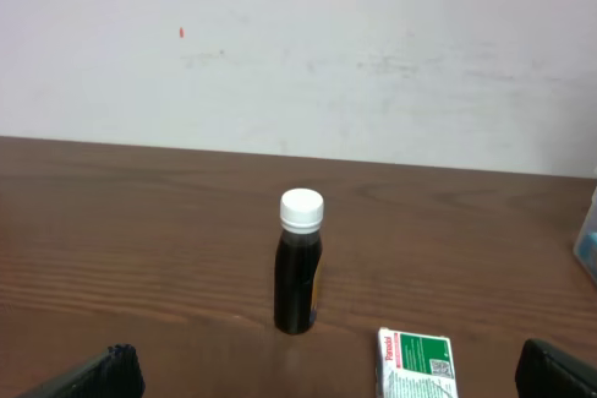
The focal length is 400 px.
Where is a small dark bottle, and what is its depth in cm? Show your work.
Location: (299, 252)
Endpoints: (275, 259), (319, 262)
Apparent size = sqrt((319 - 275)^2 + (262 - 259)^2) = 44 px
Actual size ≈ 3.2 cm
Depth = focal length * actual size / apparent size = 400 * 3.2 / 44 = 29.1 cm
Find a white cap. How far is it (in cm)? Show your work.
Location: (301, 200)
Endpoints: (302, 189), (302, 233)
Apparent size = 233 - 189 = 44 px
Actual size ≈ 3.1 cm
Depth = focal length * actual size / apparent size = 400 * 3.1 / 44 = 28.2 cm
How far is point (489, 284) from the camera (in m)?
0.387
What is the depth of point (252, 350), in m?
0.302
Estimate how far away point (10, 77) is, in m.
0.580
